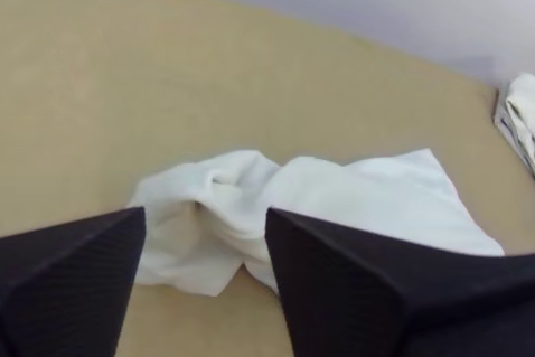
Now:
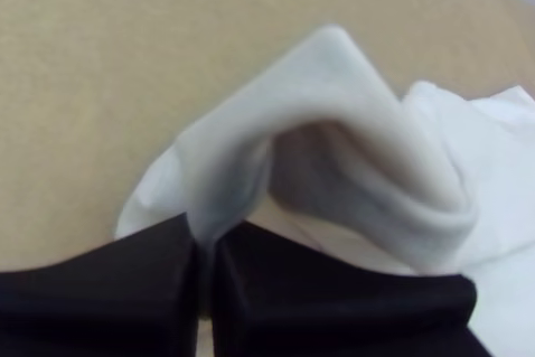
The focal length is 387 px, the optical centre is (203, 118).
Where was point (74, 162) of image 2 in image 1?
[86, 175]
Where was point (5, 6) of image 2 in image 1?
[44, 65]
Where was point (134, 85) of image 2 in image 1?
[127, 131]
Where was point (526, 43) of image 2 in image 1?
[459, 114]
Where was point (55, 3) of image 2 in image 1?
[79, 69]
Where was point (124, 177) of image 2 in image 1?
[116, 187]
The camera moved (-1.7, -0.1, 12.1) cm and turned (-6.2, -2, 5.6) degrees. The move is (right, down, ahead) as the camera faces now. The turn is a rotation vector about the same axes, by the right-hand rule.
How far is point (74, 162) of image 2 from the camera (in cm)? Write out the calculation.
Same point in image 1: (86, 175)
Lens distortion: too large to triangulate
Depth by eye ~ 18.0 cm
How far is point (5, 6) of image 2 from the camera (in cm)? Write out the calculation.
Same point in image 1: (44, 65)
Lens distortion: too large to triangulate
Depth by eye ~ 21.3 cm
